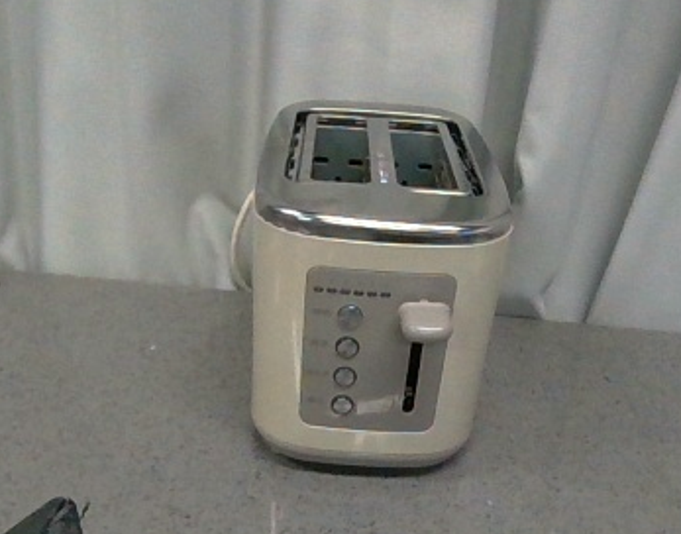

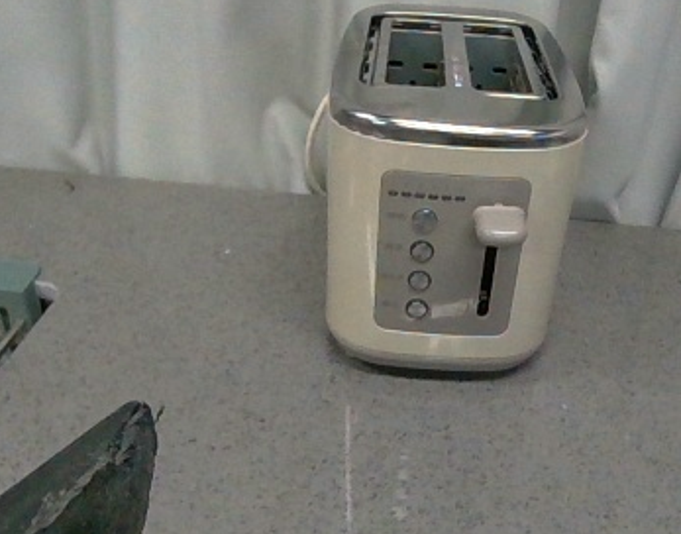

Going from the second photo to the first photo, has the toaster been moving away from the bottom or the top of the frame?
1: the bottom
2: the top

2

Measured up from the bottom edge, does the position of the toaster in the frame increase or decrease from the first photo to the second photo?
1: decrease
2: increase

2

